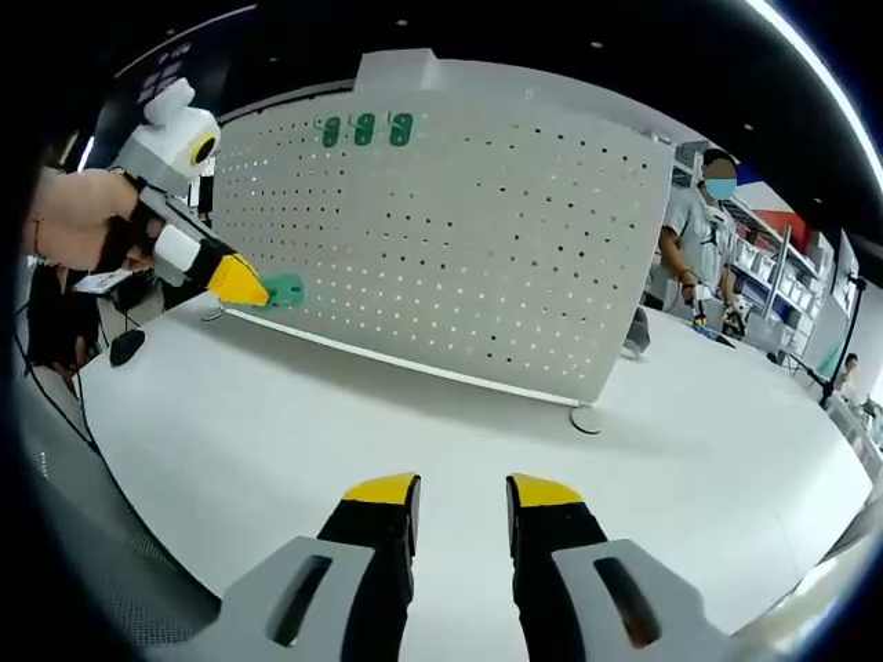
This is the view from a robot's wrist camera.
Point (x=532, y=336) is 9 cm above the table.
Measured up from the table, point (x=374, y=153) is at 28 cm.
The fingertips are 13 cm off the table.
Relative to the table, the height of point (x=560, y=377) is 4 cm.
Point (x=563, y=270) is 18 cm above the table.
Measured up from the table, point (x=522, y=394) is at 0 cm.
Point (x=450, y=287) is 13 cm above the table.
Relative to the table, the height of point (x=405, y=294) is 11 cm.
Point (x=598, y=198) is 27 cm above the table.
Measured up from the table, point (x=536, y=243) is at 20 cm.
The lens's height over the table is 23 cm.
